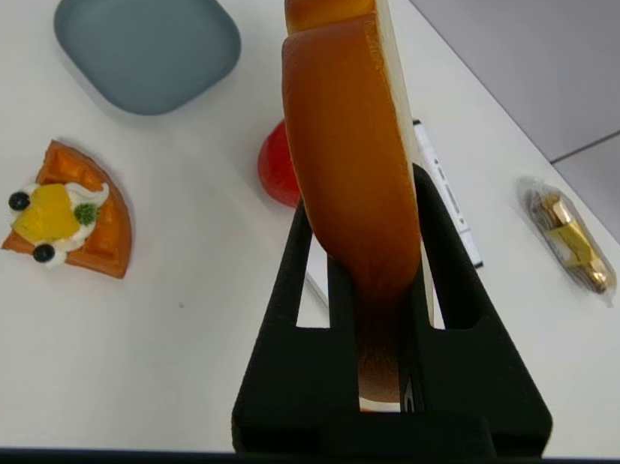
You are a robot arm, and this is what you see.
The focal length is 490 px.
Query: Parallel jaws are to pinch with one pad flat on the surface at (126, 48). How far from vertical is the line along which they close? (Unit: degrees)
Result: 4°.
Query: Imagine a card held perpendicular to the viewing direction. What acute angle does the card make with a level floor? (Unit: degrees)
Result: 20°.
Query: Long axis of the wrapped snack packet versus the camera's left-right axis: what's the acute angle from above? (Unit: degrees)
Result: 60°.
